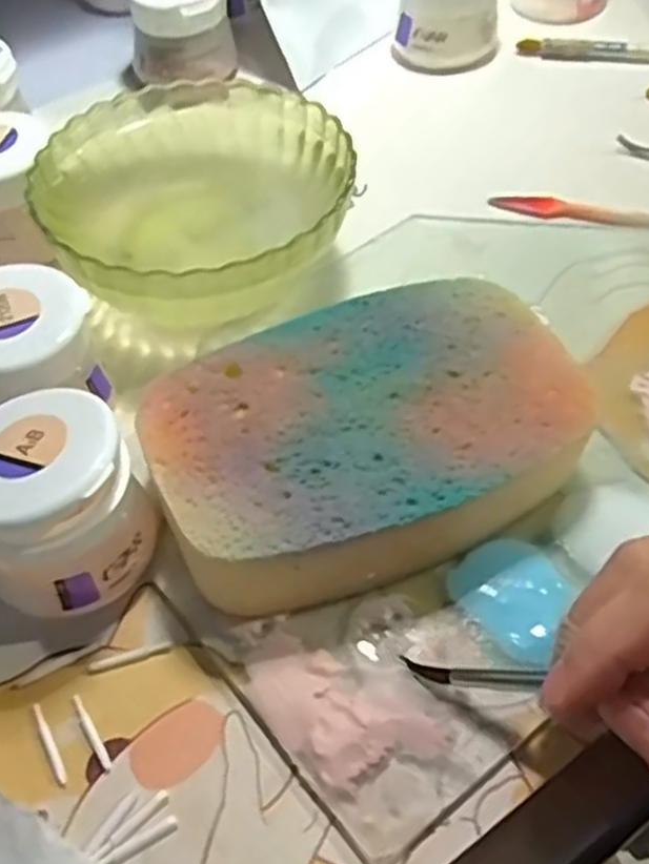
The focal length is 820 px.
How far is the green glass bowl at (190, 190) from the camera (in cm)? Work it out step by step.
Edge pixels: (26, 190), (354, 190)
Actual span ≈ 13.4 cm
Span in the image = 354 - 26 = 328 px
Distance = focal length × actual span / span in the image = 820 × 13.4 / 328 = 33.5 cm
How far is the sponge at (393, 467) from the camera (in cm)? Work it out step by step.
Edge pixels: (167, 523), (580, 367)
Actual span ≈ 14.0 cm
Span in the image = √((580 - 167)² + (523 - 367)²) = 441 px
Distance = focal length × actual span / span in the image = 820 × 14.0 / 441 = 26.0 cm
